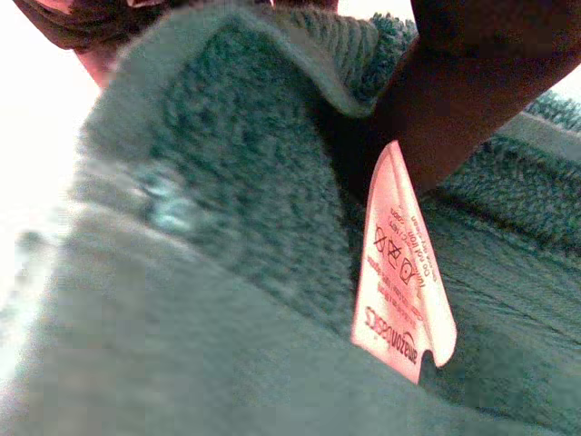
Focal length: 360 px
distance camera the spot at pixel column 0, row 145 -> 64.9 cm
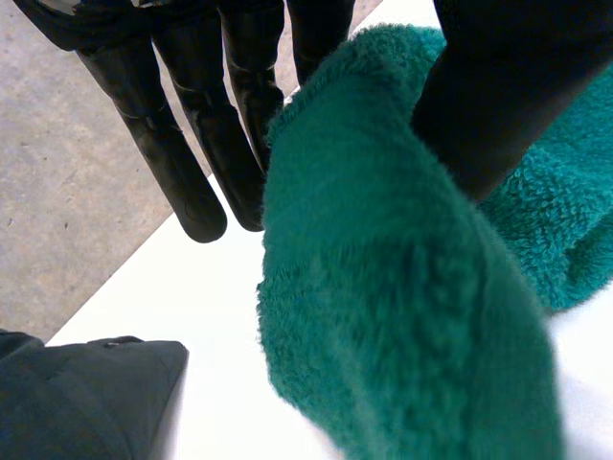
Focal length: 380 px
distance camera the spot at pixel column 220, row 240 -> 41.7 cm
